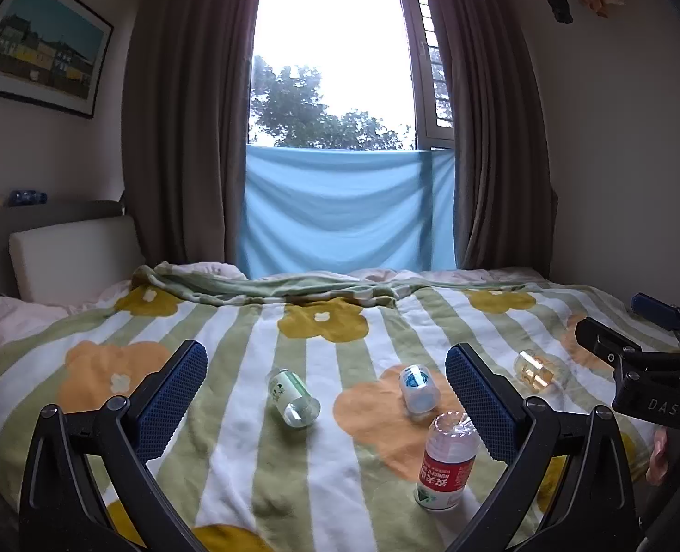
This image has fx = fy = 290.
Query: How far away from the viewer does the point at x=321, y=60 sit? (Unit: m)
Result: 1.150 metres
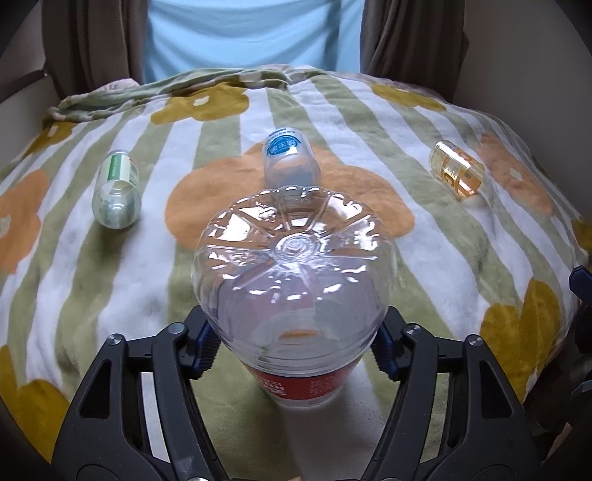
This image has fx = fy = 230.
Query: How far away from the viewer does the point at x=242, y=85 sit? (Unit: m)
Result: 0.509 metres
